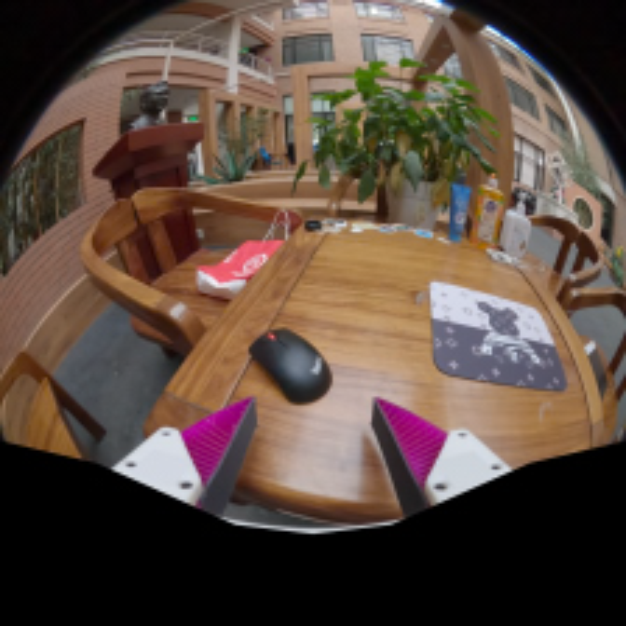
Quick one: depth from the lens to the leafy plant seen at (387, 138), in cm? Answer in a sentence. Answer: From the viewpoint of this photo, the leafy plant seen at (387, 138) is 81.1 cm away.
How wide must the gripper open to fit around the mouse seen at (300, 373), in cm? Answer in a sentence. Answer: The true width of the mouse seen at (300, 373) is 5.4 cm.
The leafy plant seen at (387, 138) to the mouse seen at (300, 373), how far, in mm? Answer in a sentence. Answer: Going straight from the leafy plant seen at (387, 138) to the mouse seen at (300, 373) covers 1043 mm.
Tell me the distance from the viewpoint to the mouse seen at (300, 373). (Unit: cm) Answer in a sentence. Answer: The distance between the lens and the mouse seen at (300, 373) is 22.9 cm.
